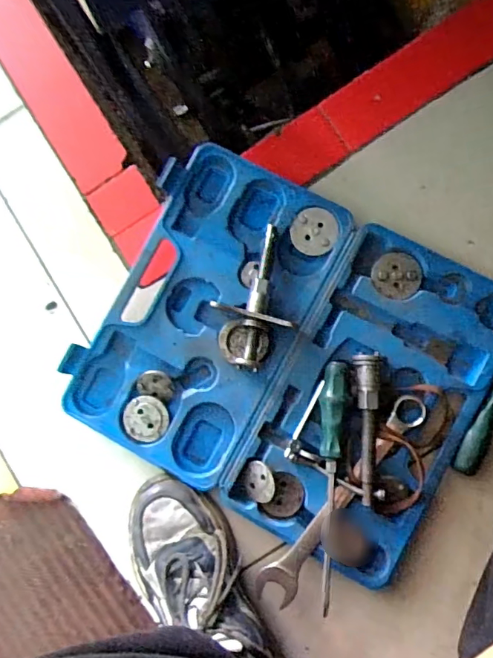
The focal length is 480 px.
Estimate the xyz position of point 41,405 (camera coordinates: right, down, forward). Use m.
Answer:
(-0.338, 0.126, 0.795)

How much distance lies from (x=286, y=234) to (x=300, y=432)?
0.22m

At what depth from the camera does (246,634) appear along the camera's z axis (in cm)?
43.0

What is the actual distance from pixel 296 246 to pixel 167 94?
1.776 feet

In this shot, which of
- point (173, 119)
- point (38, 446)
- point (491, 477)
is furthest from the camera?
point (173, 119)

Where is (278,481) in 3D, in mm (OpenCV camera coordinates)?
(34, 162, 511)

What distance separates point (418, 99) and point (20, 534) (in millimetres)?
689

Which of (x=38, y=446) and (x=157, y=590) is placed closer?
(x=157, y=590)

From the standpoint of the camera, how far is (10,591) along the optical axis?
0.54 metres

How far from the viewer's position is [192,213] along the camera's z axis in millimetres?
549

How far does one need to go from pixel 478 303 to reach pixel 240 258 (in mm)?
259

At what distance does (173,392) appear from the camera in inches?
20.88

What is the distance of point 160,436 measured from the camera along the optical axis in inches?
20.73

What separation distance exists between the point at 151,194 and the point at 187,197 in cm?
5.3

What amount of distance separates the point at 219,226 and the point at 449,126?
28.2cm

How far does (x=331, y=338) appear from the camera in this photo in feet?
1.70

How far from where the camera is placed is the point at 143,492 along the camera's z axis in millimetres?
504

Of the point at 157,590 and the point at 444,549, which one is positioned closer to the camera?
the point at 157,590

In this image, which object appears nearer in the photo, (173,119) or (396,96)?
(396,96)

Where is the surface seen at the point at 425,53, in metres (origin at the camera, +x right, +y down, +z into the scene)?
(0.205, -0.316, 0.552)

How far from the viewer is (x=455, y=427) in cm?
50.2

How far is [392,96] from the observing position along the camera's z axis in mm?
558

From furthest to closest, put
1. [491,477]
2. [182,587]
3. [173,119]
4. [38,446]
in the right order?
1. [173,119]
2. [38,446]
3. [491,477]
4. [182,587]
